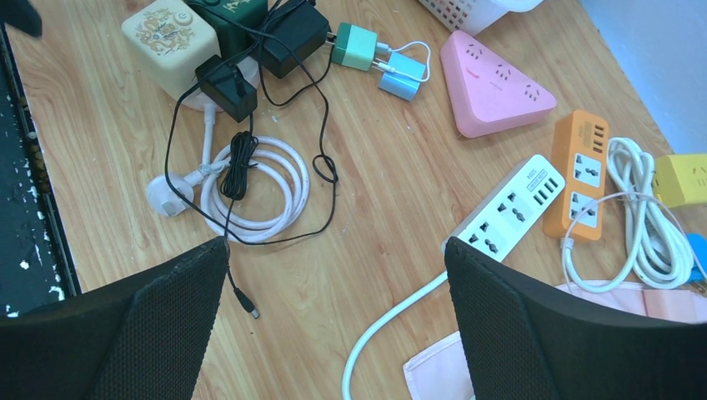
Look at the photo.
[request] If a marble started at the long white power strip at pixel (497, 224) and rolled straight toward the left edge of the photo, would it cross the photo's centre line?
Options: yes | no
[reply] yes
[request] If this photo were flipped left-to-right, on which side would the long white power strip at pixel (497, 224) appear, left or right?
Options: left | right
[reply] left
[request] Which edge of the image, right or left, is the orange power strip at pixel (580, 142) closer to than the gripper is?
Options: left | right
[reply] right
